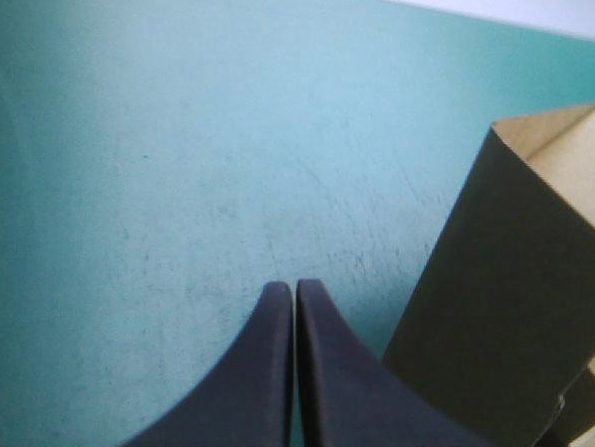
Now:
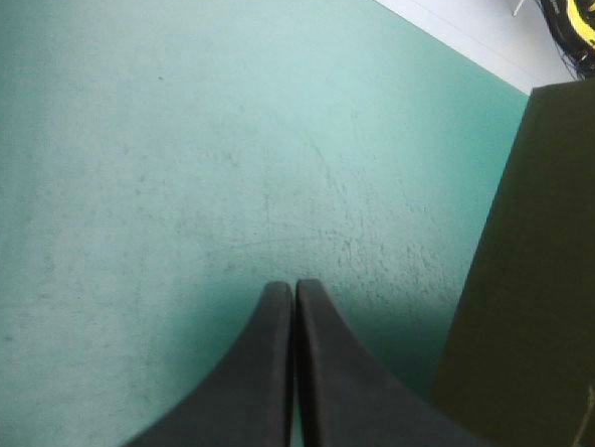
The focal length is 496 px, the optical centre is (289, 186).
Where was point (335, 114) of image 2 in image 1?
[325, 131]
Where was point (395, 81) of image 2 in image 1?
[385, 73]
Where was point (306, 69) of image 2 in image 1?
[287, 96]
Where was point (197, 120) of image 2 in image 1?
[187, 184]
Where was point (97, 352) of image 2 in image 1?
[136, 427]
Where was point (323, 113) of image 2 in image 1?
[312, 134]
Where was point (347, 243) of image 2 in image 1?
[359, 258]
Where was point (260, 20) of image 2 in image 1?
[232, 63]
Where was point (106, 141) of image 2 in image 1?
[106, 233]
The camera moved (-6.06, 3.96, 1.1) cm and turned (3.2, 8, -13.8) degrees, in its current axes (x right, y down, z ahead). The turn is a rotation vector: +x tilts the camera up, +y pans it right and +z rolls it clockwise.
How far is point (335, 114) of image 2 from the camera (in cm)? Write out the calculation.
Match in image 1: (325, 131)
Lens distortion: small
Corrected for the turn = (325, 131) rotated by (-3.2, -8, 13.8) degrees = (265, 161)
Parallax in x = 265 - 335 = -70 px
Pixels from centre = 265 - 289 = -24 px
Depth = (focal length * move right - pixels from centre * move ahead) / parallax = (496 * (-6.06) - (-24) * 1.1) / (-70) = (-3005.76 - (-26.4)) / (-70) = -2979.36 / (-70) = 42.6 cm
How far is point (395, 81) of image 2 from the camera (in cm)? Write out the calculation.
Match in image 1: (385, 73)
Lens distortion: small
Corrected for the turn = (385, 73) rotated by (-3.2, -8, 13.8) degrees = (335, 121)
Parallax in x = 335 - 395 = -60 px
Pixels from centre = 335 - 289 = 46 px
Depth = (focal length * move right - pixels from centre * move ahead) / parallax = (496 * (-6.06) - 46 * 1.1) / (-60) = (-3005.76 - 50.6) / (-60) = -3056.36 / (-60) = 50.9 cm
